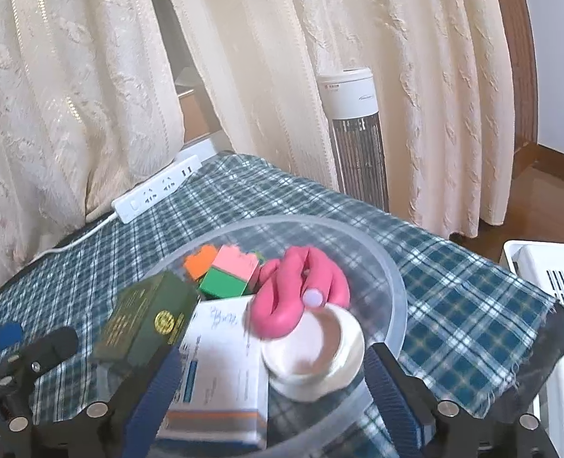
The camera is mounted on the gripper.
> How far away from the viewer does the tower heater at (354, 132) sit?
24.6 inches.
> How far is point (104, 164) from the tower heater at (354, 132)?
Straight line: 20.8 inches.
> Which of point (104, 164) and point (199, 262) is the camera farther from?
Point (104, 164) is the farther one.
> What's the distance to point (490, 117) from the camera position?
It's about 37.1 inches away.
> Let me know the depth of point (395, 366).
Roughly 3.4 inches from the viewpoint.
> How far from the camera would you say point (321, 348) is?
Somewhere near 6.2 inches.
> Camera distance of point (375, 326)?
7.6 inches from the camera.
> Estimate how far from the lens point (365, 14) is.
Roughly 25.2 inches from the viewpoint.
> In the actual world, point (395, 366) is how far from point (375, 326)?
About 4.4 inches apart.
